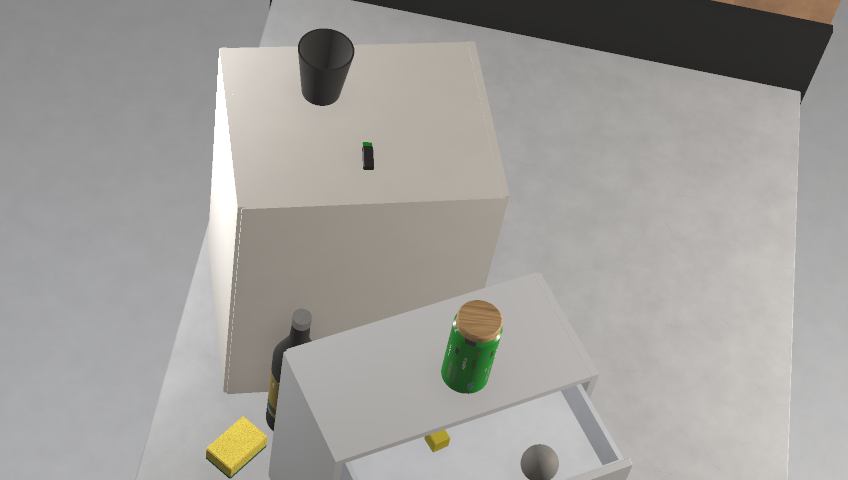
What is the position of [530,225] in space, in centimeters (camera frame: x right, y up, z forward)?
(19.6, 2.7, 334.3)

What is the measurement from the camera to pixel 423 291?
2.88m

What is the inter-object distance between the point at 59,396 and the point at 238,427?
1.20 meters

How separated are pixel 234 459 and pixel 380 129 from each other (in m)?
0.60

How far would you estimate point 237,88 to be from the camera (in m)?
2.77

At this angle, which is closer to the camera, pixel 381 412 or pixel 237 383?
pixel 381 412

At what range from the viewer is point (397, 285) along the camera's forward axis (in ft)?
9.38

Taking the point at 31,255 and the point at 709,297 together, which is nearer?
the point at 709,297

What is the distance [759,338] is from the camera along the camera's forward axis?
10.686 ft

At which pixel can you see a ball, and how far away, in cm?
(539, 462), 265.3 cm

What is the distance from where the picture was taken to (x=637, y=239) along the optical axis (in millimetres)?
3356

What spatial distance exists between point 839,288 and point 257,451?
6.718 feet

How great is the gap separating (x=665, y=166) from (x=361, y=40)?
0.64 meters

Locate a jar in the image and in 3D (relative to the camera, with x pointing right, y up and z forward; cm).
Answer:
(472,346), at (6.8, -15.0, 256.1)

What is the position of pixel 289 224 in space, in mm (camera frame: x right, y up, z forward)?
(-199, 23, 2684)

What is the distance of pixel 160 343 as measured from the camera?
164.40 inches

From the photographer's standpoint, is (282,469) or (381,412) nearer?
(381,412)

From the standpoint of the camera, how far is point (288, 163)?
269.8cm

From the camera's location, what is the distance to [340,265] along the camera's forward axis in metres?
2.79
